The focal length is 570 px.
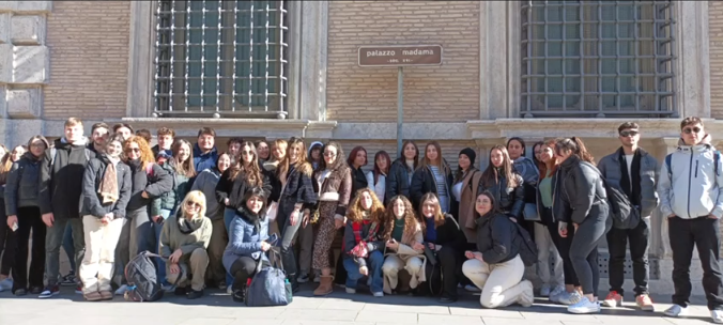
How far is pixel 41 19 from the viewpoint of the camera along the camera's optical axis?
8.95 metres

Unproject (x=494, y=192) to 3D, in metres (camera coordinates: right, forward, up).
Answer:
(1.53, 6.61, -0.35)

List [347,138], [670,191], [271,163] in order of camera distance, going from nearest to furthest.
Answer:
[670,191] → [271,163] → [347,138]

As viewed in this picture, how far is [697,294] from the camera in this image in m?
7.47

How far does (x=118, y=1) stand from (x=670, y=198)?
8176mm

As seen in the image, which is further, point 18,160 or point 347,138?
point 347,138

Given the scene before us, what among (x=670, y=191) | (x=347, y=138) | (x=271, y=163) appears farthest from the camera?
(x=347, y=138)

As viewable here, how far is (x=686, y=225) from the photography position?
5883 mm

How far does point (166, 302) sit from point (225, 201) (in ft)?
4.23

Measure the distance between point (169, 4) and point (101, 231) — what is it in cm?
430

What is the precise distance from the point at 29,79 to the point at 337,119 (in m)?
4.80

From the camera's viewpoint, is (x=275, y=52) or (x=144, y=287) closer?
(x=144, y=287)

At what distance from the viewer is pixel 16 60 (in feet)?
29.1

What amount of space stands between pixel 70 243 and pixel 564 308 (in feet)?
19.8

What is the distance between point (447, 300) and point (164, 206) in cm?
349

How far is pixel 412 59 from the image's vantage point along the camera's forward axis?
8312mm

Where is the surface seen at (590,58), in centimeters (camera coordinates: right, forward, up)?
(334, 836, 152)

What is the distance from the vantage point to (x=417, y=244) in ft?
21.2

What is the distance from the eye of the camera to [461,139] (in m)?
8.37

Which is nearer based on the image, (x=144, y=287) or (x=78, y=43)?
(x=144, y=287)

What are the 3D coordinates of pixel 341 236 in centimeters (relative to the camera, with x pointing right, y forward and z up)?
(-25, 731, -95)

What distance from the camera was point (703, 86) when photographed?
808cm

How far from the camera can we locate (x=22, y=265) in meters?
6.80
